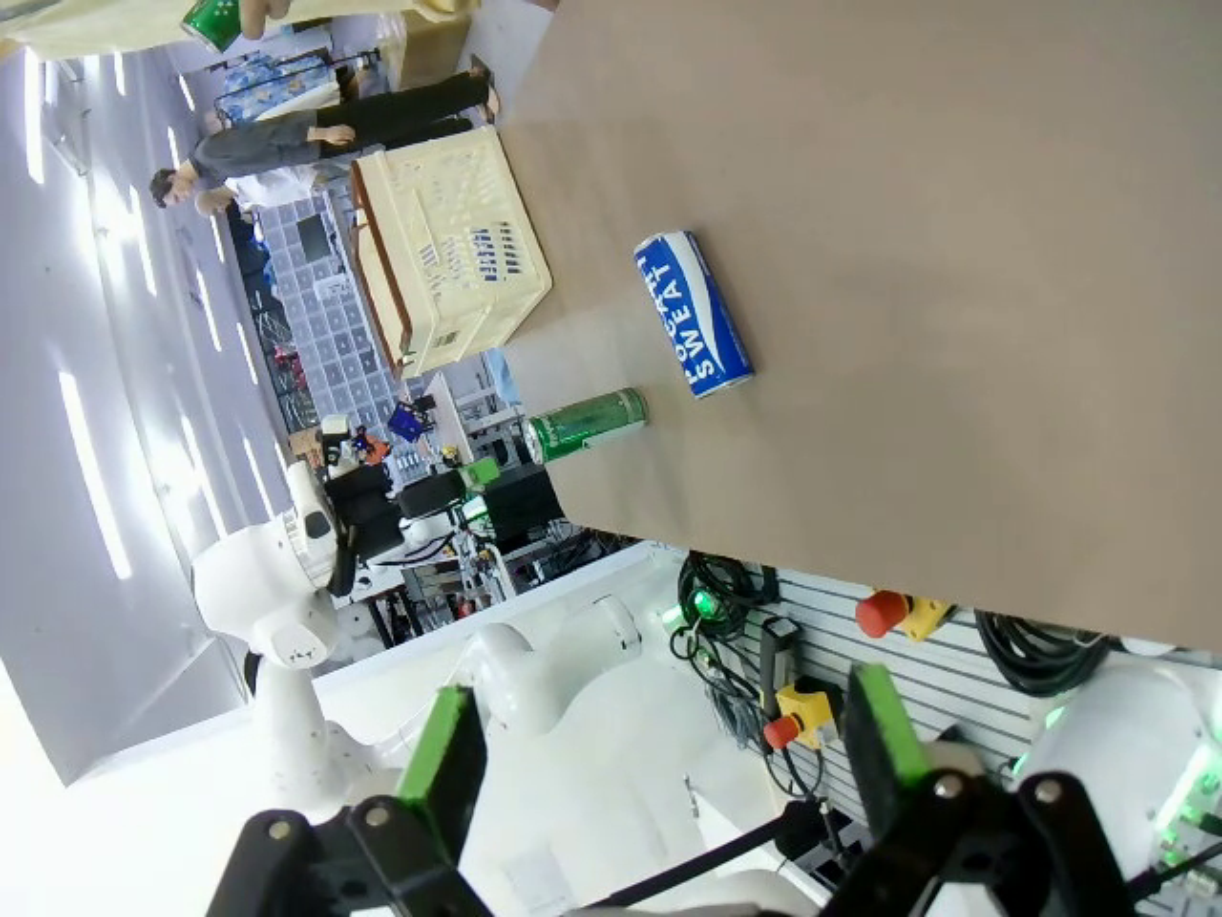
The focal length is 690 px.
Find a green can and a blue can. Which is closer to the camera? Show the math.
Green can: pixel (575, 428), depth ≈ 72.4 cm
Blue can: pixel (673, 266), depth ≈ 51.1 cm
Depths: 51.1 < 72.4
Answer: blue can
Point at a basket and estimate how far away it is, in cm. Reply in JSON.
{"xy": [451, 268], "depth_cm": 79.4}
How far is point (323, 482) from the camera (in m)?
0.644
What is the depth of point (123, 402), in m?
2.628
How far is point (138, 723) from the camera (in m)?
1.957
